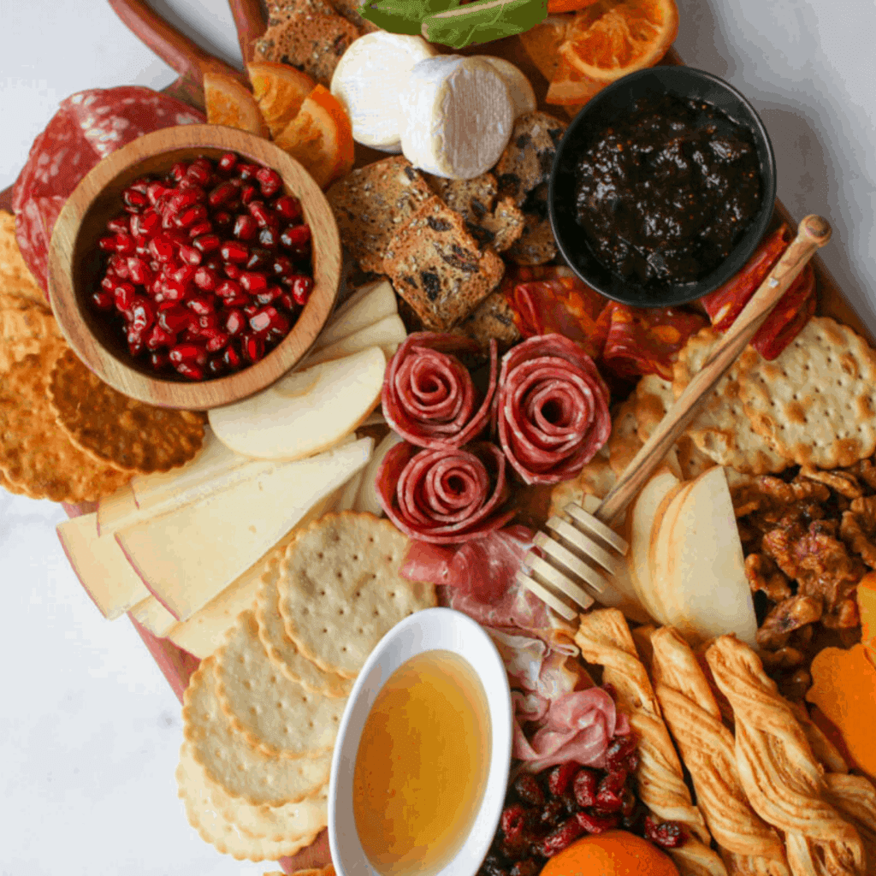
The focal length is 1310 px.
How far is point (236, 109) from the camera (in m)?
0.513
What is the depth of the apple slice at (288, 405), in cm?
49.8
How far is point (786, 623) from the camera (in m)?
0.484
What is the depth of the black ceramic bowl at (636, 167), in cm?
48.3
